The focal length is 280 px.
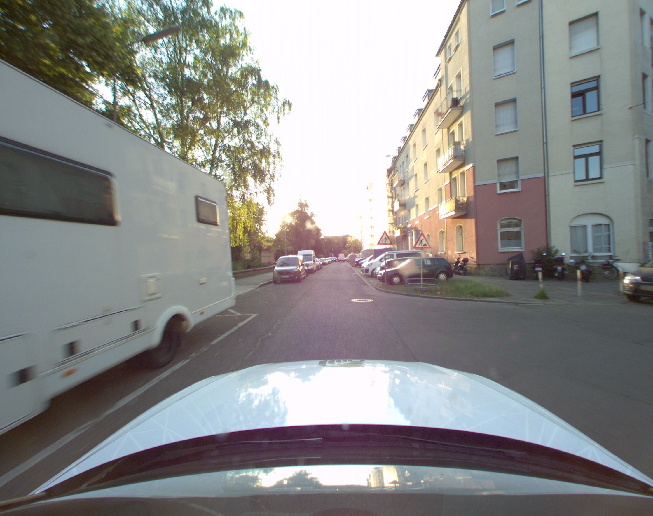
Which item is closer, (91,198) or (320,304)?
(91,198)

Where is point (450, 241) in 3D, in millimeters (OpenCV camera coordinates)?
(9910, -1298, 22079)

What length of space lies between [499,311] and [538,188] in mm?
12019

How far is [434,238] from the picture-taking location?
25.7m

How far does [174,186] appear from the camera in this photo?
452 centimetres

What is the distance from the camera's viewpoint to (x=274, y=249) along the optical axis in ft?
183

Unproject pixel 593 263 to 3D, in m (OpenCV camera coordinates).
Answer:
(13.94, 0.28, 14.16)

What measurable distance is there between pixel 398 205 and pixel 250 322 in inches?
1308

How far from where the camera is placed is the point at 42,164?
2.67 metres

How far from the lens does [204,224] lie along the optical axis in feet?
17.7

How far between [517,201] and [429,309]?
12.4 meters

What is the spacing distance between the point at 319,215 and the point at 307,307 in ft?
188

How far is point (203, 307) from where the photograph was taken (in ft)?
17.0

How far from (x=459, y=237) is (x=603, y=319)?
14663 millimetres

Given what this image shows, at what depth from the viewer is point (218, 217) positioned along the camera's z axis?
5989mm

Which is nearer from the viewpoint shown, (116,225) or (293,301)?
(116,225)

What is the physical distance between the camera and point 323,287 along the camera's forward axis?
593 inches

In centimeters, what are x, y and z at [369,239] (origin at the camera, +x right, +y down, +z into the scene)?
(1016, -429, 6459)

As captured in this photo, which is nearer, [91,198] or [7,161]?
[7,161]

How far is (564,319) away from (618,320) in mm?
1038

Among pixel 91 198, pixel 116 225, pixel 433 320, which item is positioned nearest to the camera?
pixel 91 198

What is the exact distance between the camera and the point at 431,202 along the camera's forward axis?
1031 inches

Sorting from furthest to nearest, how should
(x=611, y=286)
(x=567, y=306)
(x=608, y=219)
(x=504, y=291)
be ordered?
(x=608, y=219), (x=611, y=286), (x=504, y=291), (x=567, y=306)
